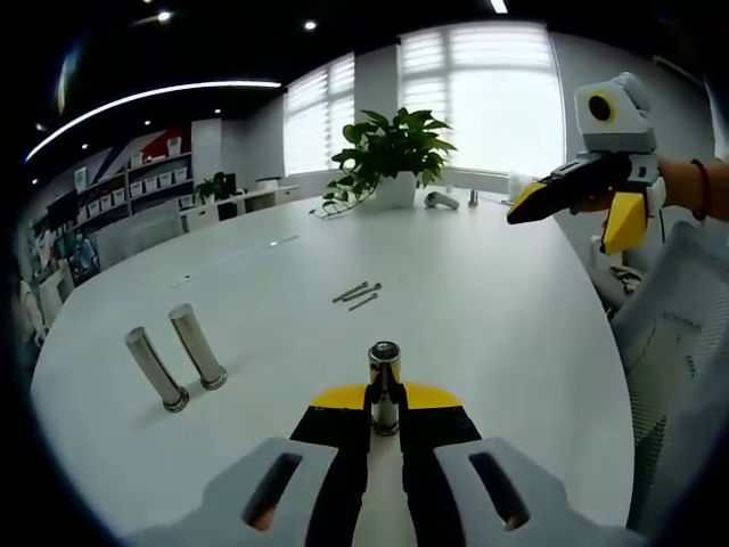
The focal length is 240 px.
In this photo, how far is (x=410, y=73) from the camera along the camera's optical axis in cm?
193.8

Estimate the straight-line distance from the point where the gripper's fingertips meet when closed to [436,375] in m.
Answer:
0.058

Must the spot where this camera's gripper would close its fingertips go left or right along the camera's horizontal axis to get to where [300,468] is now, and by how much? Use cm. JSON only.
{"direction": "left", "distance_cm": 2.4}

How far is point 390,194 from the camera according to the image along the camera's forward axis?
749 millimetres

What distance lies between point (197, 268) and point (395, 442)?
448 mm

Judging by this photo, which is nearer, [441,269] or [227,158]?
[441,269]

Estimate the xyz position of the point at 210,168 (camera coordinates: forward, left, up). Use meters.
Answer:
(3.710, 3.555, 2.291)

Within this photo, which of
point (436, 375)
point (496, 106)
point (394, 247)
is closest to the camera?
point (436, 375)

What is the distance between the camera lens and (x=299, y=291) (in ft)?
0.914

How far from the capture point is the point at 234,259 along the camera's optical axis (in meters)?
0.397

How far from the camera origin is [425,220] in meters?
0.621

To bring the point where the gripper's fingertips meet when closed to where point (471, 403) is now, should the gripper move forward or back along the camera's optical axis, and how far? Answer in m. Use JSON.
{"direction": "forward", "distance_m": 0.018}

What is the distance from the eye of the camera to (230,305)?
9.72 inches

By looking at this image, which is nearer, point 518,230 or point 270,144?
point 518,230

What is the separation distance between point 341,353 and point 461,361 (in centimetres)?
9.4

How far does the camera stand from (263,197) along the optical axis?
9.940ft

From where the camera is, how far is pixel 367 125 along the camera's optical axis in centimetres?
68.6

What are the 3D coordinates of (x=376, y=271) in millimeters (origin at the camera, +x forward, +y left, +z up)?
(326, 6, 8)

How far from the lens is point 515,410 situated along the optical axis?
0.400 feet

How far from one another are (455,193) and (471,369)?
1.403 metres

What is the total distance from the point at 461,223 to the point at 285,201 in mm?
3019

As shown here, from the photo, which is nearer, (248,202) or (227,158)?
(248,202)

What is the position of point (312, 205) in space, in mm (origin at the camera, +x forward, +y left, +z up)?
(951, 284, 302)

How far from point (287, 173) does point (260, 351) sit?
14.208 ft

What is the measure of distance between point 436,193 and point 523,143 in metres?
1.660

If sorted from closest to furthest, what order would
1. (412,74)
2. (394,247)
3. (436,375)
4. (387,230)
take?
(436,375) < (394,247) < (387,230) < (412,74)

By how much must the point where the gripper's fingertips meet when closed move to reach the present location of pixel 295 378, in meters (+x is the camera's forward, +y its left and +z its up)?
(0.042, 0.065, -0.015)
